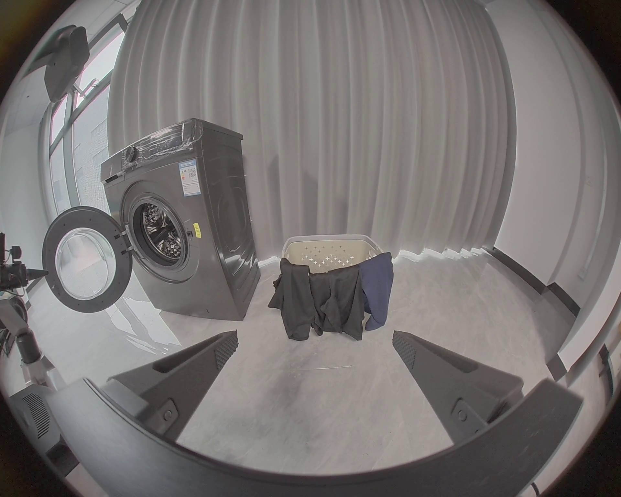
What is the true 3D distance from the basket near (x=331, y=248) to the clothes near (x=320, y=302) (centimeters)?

28.7 cm

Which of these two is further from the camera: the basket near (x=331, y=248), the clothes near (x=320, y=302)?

the basket

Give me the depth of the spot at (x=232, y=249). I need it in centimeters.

65.9 cm

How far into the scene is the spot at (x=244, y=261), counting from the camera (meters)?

0.782 m

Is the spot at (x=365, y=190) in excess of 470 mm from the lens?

yes

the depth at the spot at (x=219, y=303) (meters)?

0.669 m

